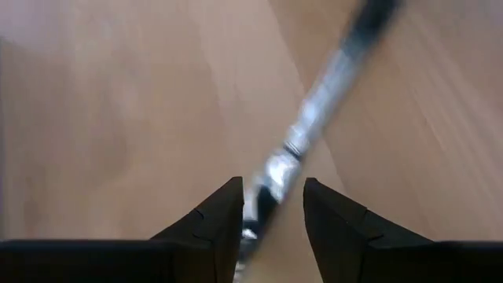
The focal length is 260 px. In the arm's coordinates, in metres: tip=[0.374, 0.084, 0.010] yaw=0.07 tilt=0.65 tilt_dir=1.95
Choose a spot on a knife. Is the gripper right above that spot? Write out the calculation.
Knife: at (272, 178)
Going straight down, the gripper lands at: (281, 191)
Gap right in the picture ~ -0.004 m
Gap up in the picture ~ 0.007 m
Picture right, in the arm's axes = (cos(yaw), sin(yaw)) = (cos(0.07), sin(0.07)) = (0.998, 0.070)
Picture up, in the arm's axes = (-sin(yaw), cos(yaw)) = (-0.070, 0.998)
Move = gap right * picture right + gap up * picture up = -0.004 * (0.998, 0.070) + 0.007 * (-0.070, 0.998) = (-0.004, 0.007) m
New position = tip + move = (0.374, 0.084) + (-0.004, 0.007) = (0.370, 0.091) m
Length of the move = sqrt((-0.004)**2 + 0.007**2) = 0.008 m
Lined up (within 0.02 m)? 0.008 < 0.02, so yes
